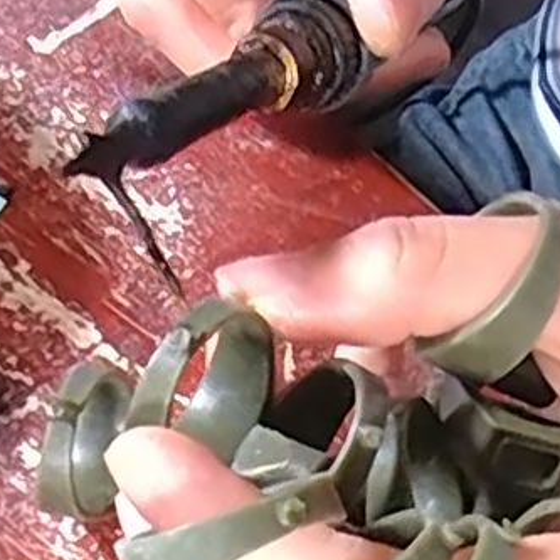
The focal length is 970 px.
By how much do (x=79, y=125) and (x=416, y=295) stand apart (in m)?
0.118

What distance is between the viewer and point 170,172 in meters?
0.215

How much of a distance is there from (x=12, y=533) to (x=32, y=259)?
0.057 meters

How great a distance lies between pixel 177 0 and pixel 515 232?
10.0 cm

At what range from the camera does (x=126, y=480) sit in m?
0.113

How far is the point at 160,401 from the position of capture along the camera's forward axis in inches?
4.72

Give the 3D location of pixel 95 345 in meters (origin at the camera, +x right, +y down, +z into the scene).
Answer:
(-0.036, 0.013, 0.192)

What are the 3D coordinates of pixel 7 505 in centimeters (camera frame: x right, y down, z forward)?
(-4.9, 4.1, 17.6)

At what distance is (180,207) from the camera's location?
0.211 metres

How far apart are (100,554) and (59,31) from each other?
12.8 centimetres

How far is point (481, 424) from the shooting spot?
0.451 ft

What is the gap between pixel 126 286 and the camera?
0.654 ft

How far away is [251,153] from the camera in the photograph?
21.8 centimetres

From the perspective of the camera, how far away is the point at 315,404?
0.145 metres

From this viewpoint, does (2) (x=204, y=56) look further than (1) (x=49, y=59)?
No

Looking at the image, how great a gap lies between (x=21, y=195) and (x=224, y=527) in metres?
0.128

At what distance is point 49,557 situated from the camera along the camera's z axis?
0.561ft

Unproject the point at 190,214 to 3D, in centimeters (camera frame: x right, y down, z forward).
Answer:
(-1.9, -1.4, 21.0)

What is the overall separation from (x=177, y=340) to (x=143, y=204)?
9.4 centimetres
